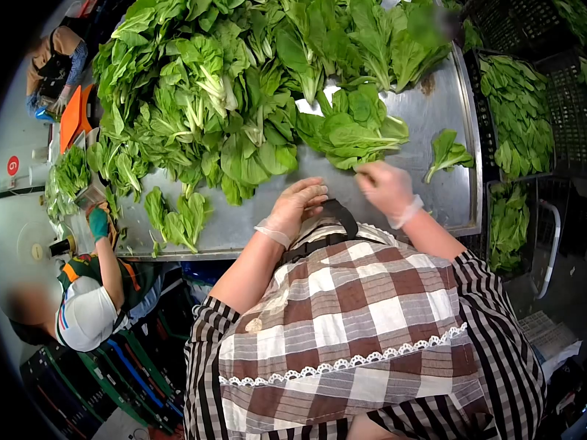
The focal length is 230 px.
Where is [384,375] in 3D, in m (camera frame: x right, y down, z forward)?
(0.071, 0.132, 0.144)

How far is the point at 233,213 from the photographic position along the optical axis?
1.893 feet

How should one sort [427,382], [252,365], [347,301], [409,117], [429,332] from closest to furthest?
[427,382]
[429,332]
[252,365]
[347,301]
[409,117]

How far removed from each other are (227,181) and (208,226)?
161 millimetres

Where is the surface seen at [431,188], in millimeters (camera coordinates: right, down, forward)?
(316, -74, 445)

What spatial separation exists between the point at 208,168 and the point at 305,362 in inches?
18.24

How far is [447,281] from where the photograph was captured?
0.19 meters

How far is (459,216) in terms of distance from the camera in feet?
1.43

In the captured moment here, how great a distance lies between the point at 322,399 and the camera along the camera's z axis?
13.8 cm

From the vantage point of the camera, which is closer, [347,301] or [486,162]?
[347,301]

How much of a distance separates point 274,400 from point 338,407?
0.06 meters

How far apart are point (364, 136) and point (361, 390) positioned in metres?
0.44

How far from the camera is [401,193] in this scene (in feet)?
1.16

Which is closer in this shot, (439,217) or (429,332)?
(429,332)

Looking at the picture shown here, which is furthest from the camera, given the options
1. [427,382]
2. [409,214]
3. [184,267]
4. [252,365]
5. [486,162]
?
[184,267]

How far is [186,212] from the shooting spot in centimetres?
58.9

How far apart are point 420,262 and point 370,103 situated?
1.142ft

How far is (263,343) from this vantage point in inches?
7.53

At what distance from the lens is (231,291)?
34.1 cm

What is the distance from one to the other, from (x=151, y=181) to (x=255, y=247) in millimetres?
504

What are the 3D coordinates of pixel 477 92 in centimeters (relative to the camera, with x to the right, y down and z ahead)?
(57.4, -42.7, 45.1)

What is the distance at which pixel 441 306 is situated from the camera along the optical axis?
168mm

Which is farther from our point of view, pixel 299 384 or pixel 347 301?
pixel 347 301
